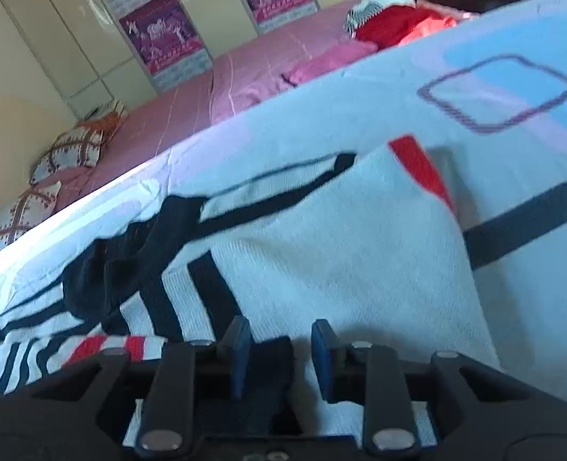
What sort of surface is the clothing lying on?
A pale blue surface

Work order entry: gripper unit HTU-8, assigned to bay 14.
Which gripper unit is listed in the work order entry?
HTU-8

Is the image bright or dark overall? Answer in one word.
Bright

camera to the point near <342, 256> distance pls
0.203 m

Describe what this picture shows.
A black gripper is positioned over a white garment with dark stripes and red patches on a pale blue surface, with pink fabric and other cloth items in the background.

